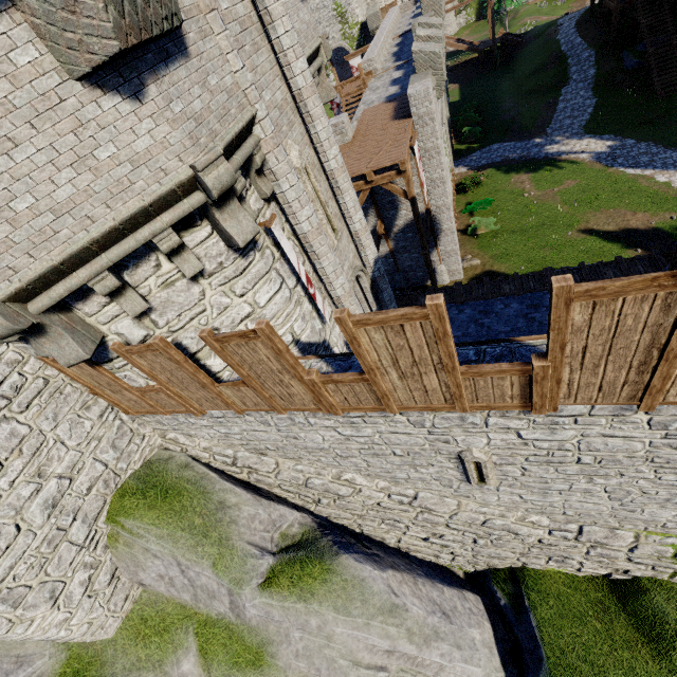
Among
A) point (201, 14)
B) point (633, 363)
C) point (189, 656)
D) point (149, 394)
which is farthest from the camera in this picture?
point (189, 656)

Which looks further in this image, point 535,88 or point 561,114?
point 535,88

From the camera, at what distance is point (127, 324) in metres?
5.59

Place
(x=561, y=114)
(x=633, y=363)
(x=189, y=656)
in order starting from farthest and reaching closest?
1. (x=561, y=114)
2. (x=189, y=656)
3. (x=633, y=363)

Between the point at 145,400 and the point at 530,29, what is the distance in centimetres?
6364

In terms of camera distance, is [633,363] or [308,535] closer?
[633,363]

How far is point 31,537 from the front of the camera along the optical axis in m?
6.07

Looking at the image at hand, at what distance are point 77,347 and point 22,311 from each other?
797 mm

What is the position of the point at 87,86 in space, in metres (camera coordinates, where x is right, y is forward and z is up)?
(-2.77, 3.73, 2.78)

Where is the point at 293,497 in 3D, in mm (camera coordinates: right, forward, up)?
(-1234, 9289, -4369)

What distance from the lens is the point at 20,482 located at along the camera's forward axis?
601cm

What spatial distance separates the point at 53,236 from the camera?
419 centimetres

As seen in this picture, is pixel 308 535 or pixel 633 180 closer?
pixel 308 535

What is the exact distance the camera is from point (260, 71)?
22.9 ft

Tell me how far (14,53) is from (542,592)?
14.3m

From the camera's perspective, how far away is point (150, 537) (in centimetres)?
711

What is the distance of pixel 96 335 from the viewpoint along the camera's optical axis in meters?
5.36

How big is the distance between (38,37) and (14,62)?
0.35 meters

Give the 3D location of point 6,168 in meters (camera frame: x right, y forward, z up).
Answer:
(-3.64, 3.72, 1.87)

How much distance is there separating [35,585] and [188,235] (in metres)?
6.81

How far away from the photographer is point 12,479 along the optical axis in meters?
5.91

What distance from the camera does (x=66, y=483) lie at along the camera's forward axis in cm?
662

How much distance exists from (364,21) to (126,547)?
159 ft
